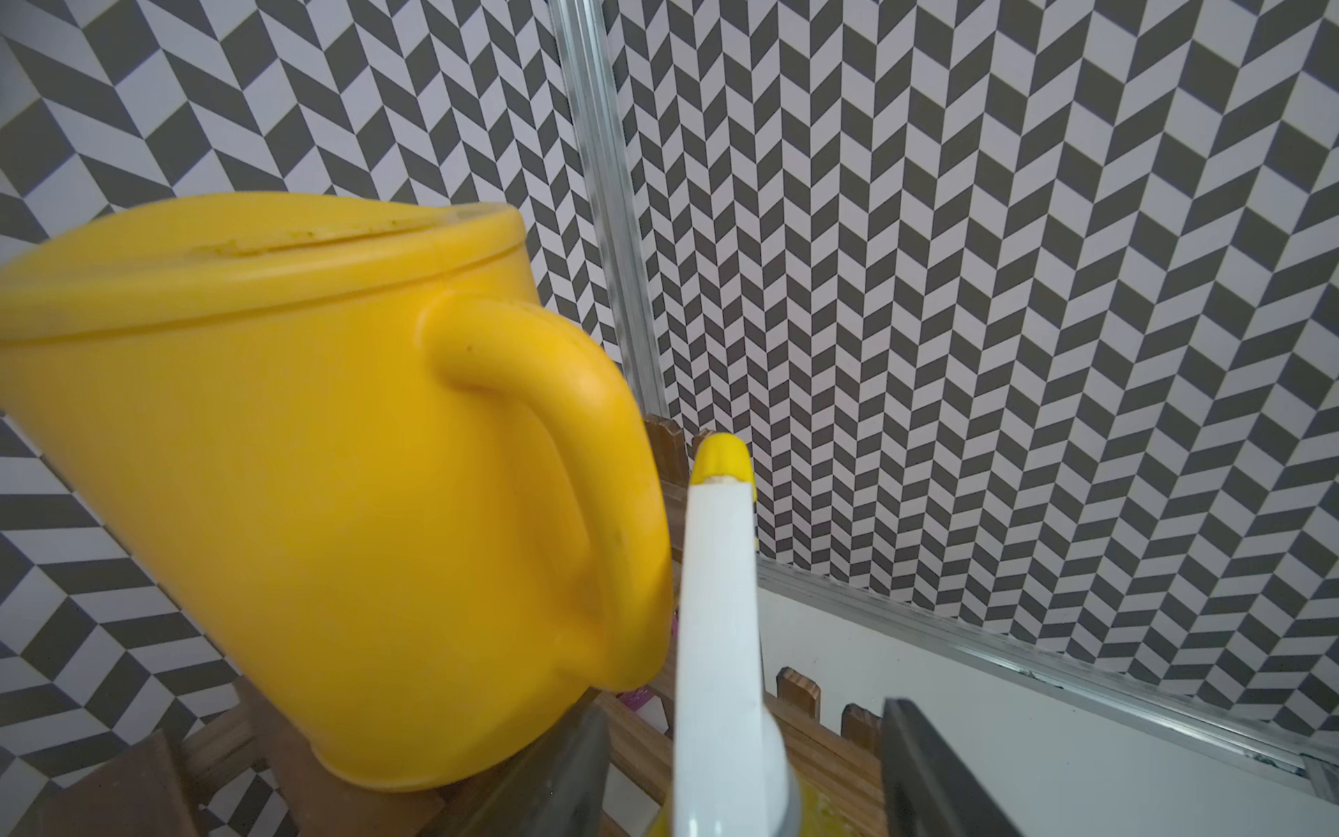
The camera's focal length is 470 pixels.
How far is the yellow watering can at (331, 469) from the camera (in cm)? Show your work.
Real size ~ 9.1 cm
Edges: (156, 582), (567, 319)
Apparent size = sqrt((567 - 156)**2 + (582 - 319)**2) = 488 px
Distance = focal length * real size / apparent size = 470 * 9.1 / 488 = 8.8 cm
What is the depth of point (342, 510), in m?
0.09
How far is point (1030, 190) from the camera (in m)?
0.32
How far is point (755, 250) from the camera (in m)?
0.45
